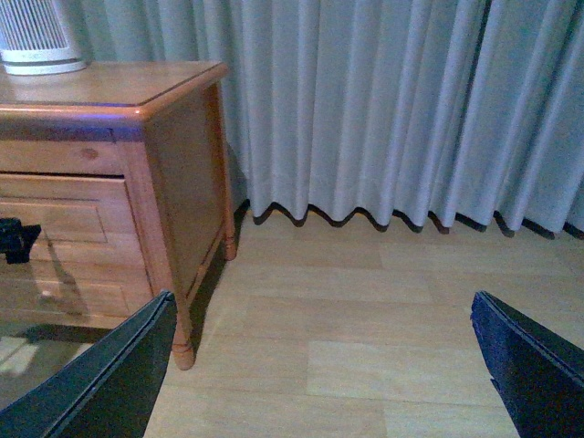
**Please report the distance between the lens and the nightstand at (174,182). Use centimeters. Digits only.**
55.7

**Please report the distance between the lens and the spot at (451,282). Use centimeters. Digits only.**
93.2

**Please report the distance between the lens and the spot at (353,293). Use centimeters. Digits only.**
89.1

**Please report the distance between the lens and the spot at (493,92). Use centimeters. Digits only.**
92.1

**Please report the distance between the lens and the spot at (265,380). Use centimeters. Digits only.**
67.8

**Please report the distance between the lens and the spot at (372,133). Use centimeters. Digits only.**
99.6

